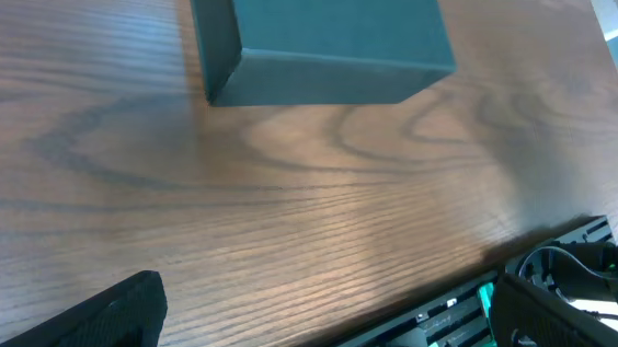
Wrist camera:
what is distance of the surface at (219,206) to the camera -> 264 mm
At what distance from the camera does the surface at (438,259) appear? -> 359 mm
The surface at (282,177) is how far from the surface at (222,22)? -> 125 mm
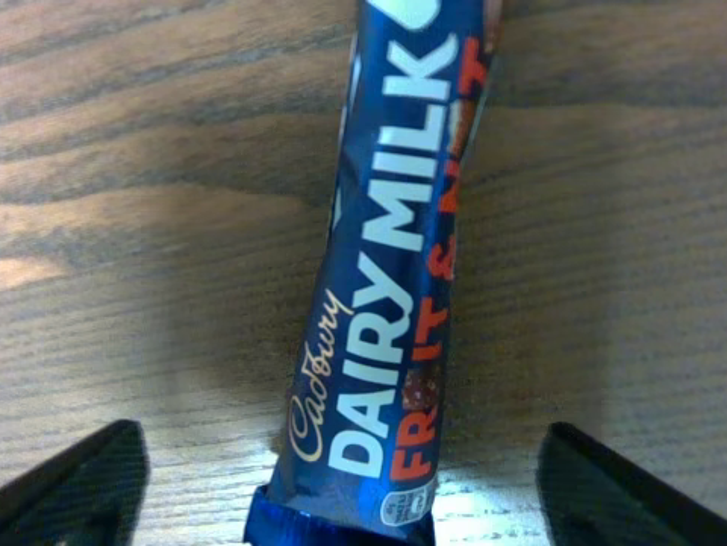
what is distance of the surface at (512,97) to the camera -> 98 mm
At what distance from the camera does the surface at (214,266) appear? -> 109 mm
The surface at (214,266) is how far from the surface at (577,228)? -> 77 mm
